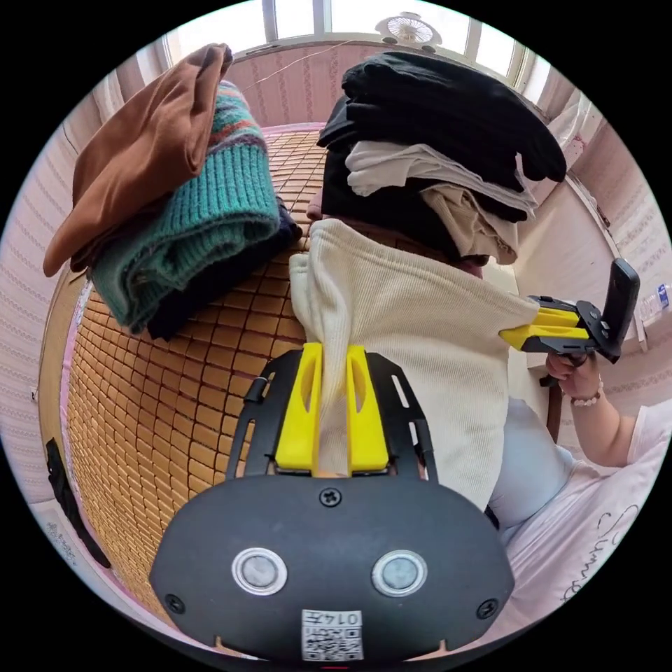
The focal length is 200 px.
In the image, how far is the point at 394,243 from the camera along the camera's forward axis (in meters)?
0.223
